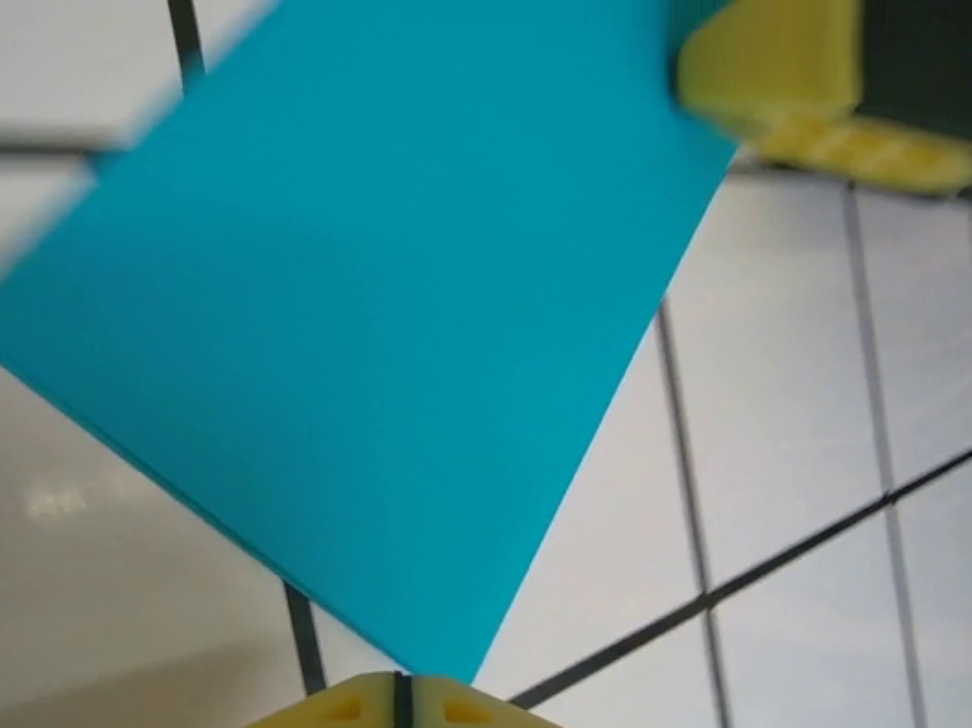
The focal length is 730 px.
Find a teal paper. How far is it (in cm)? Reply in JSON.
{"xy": [356, 295], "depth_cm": 11.7}
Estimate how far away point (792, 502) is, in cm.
19.1
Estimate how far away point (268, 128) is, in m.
0.111
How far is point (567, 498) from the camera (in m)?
0.144
